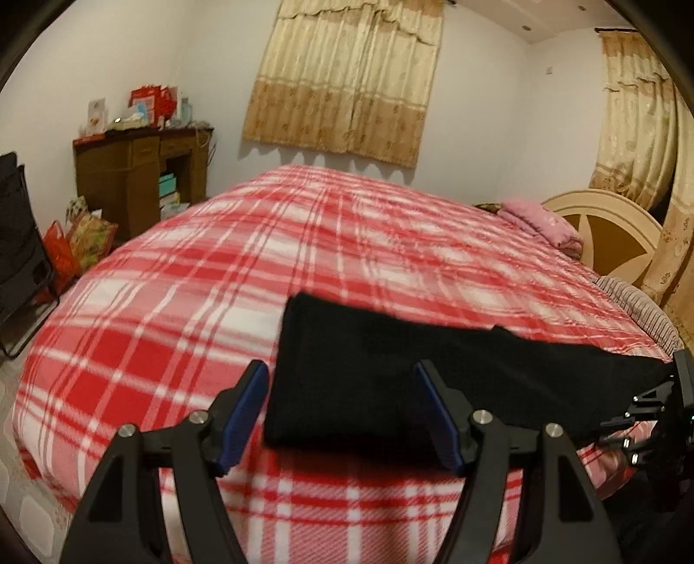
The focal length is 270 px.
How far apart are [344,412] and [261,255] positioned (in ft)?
0.76

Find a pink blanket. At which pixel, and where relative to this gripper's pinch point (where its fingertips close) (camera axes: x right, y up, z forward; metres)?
(538, 221), offset (1.201, 0.482, 1.085)

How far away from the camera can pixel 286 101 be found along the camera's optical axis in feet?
5.78

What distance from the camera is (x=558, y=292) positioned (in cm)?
53.2

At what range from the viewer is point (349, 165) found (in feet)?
7.04

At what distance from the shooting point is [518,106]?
1.68 meters

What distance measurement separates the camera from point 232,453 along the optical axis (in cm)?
6.7

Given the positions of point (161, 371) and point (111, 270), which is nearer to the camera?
point (161, 371)

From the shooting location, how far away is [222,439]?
0.07 meters

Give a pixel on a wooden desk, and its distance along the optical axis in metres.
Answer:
[139,174], 1.121 metres

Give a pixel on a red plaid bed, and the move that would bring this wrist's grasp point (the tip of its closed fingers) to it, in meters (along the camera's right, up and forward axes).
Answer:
[217,278], offset (-0.121, 0.052, 0.115)

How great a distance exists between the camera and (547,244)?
1.15m

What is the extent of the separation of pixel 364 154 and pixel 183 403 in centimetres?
231.9

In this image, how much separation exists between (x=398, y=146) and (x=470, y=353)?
7.472ft

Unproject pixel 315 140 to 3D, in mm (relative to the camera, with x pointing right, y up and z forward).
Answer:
(-195, 1312, 1968)

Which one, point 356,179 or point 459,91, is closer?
point 356,179

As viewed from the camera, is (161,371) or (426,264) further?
(426,264)

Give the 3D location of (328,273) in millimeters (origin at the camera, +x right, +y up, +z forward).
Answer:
(-13, 28, 326)

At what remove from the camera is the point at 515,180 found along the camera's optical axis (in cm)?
195.7

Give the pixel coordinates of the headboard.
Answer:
(607, 229)

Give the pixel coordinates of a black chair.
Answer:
(17,242)

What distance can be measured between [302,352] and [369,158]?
2.33m
